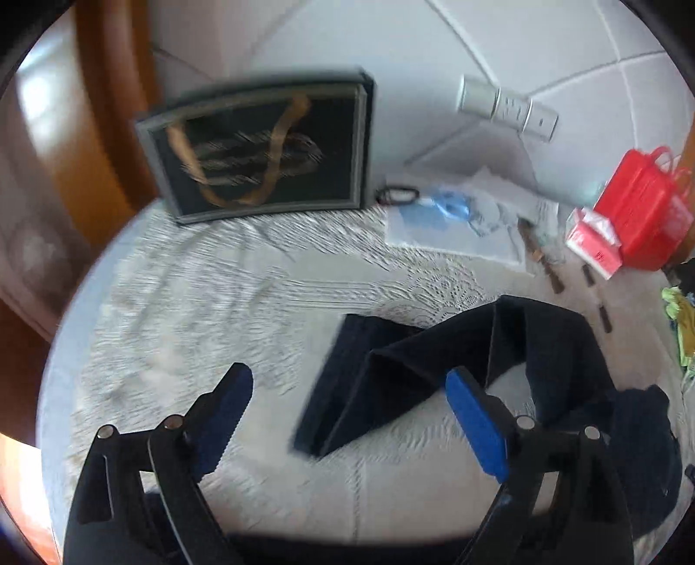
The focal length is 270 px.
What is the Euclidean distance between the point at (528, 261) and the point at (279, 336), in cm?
approx. 29.1cm
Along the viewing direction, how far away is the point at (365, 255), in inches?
approx. 11.1in
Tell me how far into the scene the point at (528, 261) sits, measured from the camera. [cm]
approx. 26.6cm
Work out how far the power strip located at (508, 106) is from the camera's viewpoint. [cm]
approx. 33.5cm
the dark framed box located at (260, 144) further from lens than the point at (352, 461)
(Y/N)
Y
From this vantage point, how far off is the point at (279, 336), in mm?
approx. 232mm
